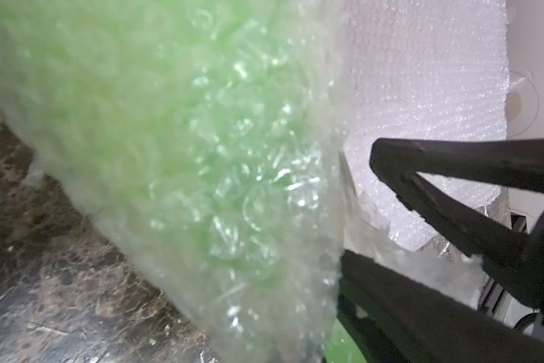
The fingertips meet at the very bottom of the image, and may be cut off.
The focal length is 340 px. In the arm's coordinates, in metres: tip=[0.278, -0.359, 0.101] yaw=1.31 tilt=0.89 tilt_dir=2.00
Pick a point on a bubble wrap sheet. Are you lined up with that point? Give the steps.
Bubble wrap sheet: pixel (441, 52)
Spot straight below the gripper: (292, 356)
Gap right in the picture ≈ 0.280 m
Gap up in the picture ≈ 0.168 m
Picture right, in the arm's axes = (cos(yaw), sin(yaw)) = (cos(1.31), sin(1.31)) = (0.258, 0.966)
Picture up, in the arm's axes = (-sin(yaw), cos(yaw)) = (-0.966, 0.258)
Move = gap right · picture right + gap up · picture up = 0.280 · (0.258, 0.966) + 0.168 · (-0.966, 0.258) = (-0.090, 0.314) m
New position = tip + move = (0.278, -0.359) + (-0.090, 0.314) = (0.188, -0.045) m
Distance to move = √((-0.090)² + 0.314²) = 0.327 m
Lined up (within 0.02 m)? 0.327 ≥ 0.02, so no
